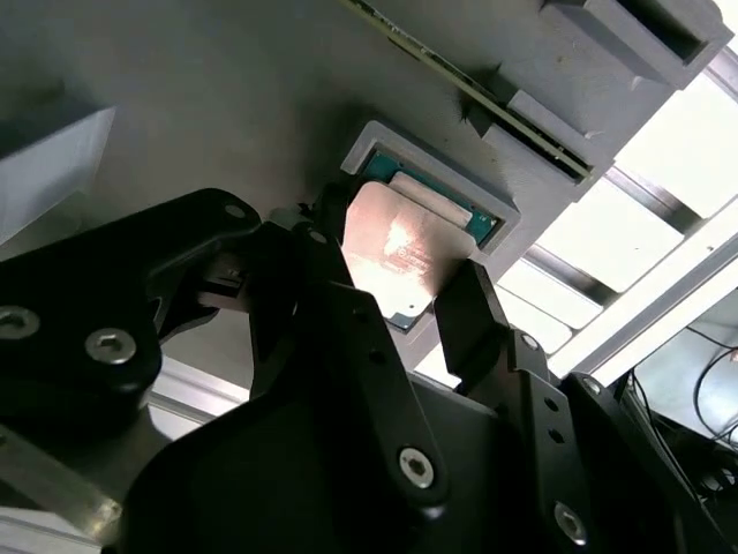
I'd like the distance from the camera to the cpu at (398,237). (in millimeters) 142 mm.
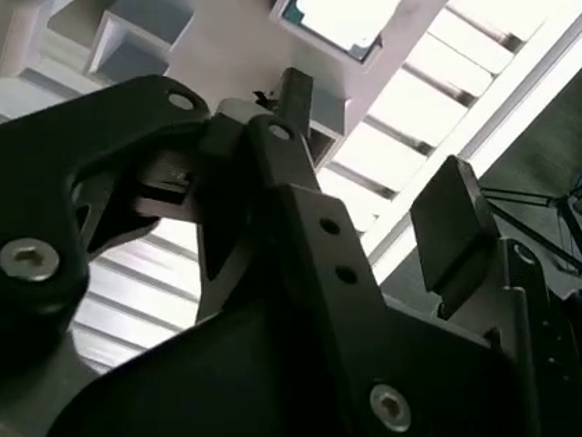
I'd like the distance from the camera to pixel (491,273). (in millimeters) 115 mm.
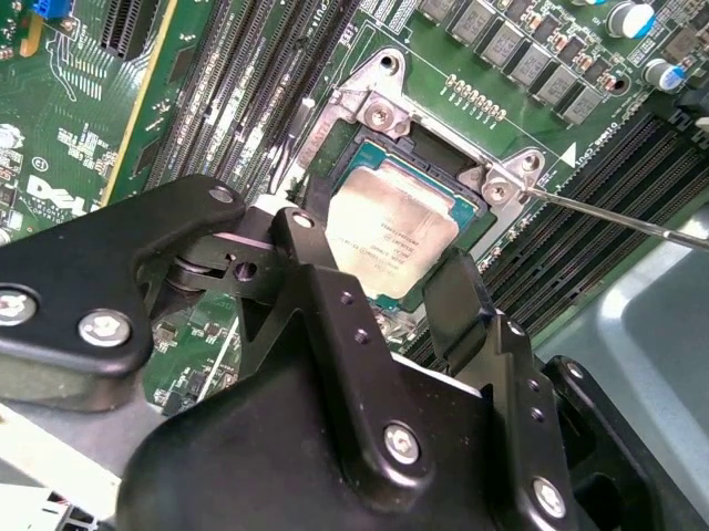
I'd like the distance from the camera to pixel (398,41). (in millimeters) 124 mm.
